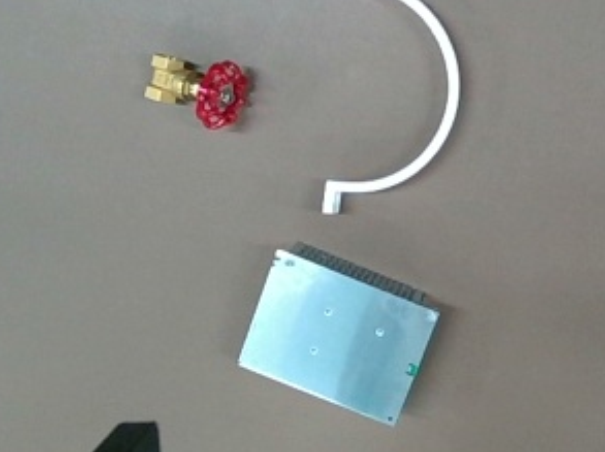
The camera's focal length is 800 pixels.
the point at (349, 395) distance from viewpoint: 623 mm
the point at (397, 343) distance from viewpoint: 606 mm
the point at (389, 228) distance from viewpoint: 626 mm
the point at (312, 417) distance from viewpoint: 672 mm
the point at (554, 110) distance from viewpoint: 577 mm
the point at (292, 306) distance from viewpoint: 619 mm
